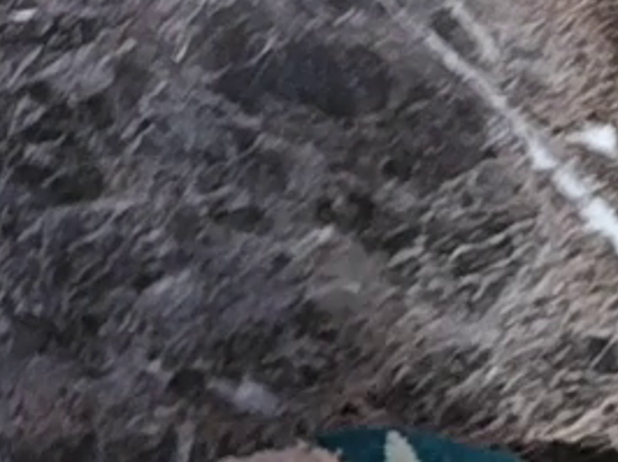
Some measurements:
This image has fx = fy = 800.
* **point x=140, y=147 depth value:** 17.5 centimetres
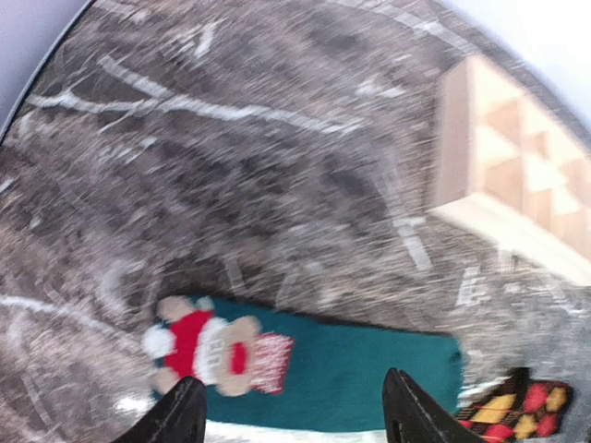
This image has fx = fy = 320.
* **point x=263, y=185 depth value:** 22.8 centimetres
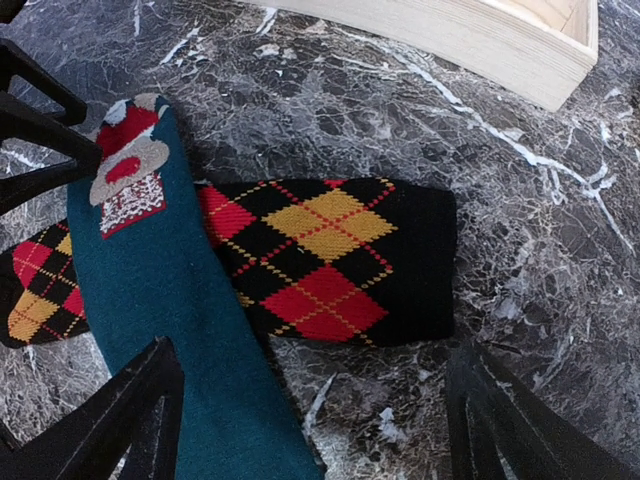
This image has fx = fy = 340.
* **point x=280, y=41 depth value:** 19.4 centimetres
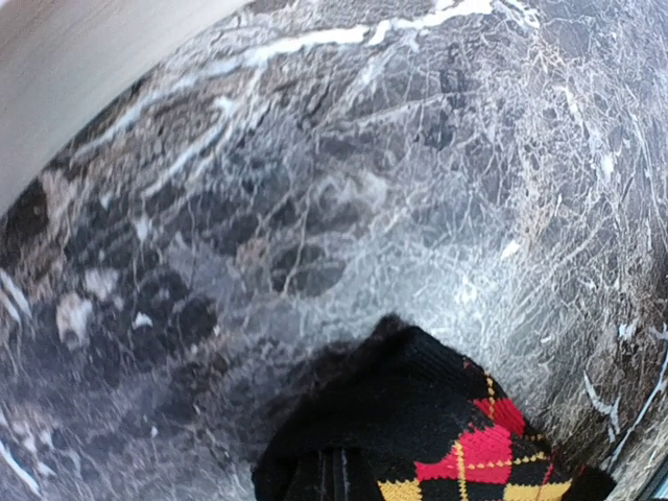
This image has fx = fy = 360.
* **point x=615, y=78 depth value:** 11.7 centimetres
